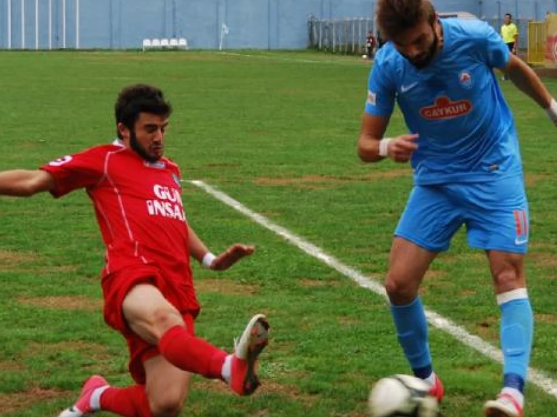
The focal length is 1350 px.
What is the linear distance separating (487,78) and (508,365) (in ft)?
4.57

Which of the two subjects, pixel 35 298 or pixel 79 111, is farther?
pixel 79 111

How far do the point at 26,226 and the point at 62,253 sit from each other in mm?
1586

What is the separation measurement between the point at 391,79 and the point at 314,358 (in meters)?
2.02

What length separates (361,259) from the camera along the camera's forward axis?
1120 cm

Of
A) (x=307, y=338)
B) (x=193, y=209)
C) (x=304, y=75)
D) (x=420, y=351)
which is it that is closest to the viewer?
(x=420, y=351)

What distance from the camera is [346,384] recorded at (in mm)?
7240

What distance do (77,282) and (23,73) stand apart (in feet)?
117

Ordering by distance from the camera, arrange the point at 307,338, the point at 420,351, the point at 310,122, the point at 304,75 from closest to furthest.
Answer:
the point at 420,351, the point at 307,338, the point at 310,122, the point at 304,75

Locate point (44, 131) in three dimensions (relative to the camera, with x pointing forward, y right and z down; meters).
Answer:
(22.82, -3.95, -1.31)

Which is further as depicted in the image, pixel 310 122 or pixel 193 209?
pixel 310 122

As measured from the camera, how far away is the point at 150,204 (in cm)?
645

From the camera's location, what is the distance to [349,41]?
7827 centimetres

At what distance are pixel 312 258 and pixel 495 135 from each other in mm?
4734

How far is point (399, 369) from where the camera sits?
24.9 ft

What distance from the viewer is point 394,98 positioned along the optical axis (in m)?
6.60

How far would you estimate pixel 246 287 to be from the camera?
10088 mm

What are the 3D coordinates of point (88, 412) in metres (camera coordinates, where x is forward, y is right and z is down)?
(6.40, -0.90, 0.97)

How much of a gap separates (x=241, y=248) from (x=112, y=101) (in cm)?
2515

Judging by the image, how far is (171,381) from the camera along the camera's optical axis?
616 cm

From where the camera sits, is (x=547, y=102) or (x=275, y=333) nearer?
(x=547, y=102)

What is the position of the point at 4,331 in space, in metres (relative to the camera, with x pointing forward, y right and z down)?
(8.51, -1.73, 0.78)

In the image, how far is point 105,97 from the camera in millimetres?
32385
